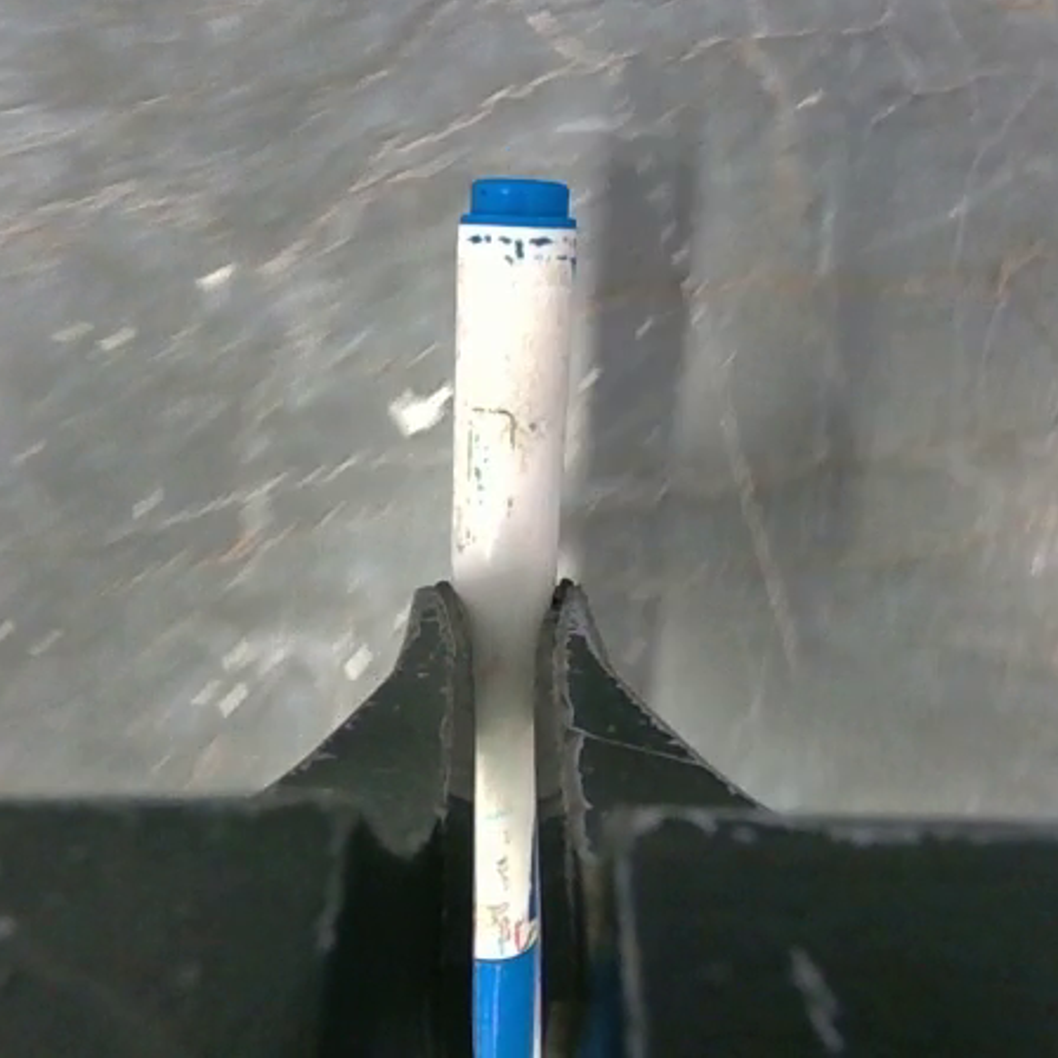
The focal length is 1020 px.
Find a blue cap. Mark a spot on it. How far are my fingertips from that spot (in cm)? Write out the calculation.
Where the fingertips would meet: pixel (512, 610), depth ≈ 15.0 cm
Blue cap: pixel (511, 201), depth ≈ 12.3 cm
Ahead = object depth - fingertip depth = 12.3 - 15.0 = -2.7 cm
Right of the fingertips ≈ 0.0 cm
Down from the fingertips ≈ -5.2 cm
Total distance = √(ahead² + right² + down²) = √((-2.7)² + 0.0² + (-5.2)²) = 5.9 cm
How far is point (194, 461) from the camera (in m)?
0.197
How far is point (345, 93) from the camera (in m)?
0.171
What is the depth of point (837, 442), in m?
0.159
